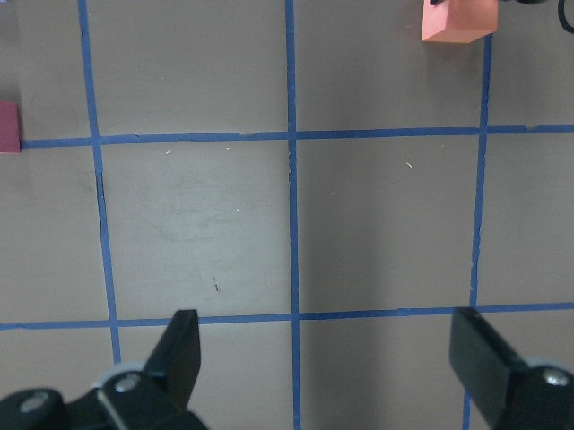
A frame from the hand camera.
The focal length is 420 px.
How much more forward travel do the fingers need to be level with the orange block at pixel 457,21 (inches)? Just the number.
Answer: 13
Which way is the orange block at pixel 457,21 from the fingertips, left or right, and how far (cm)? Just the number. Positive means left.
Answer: -16
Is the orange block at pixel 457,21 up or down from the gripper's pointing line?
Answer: up
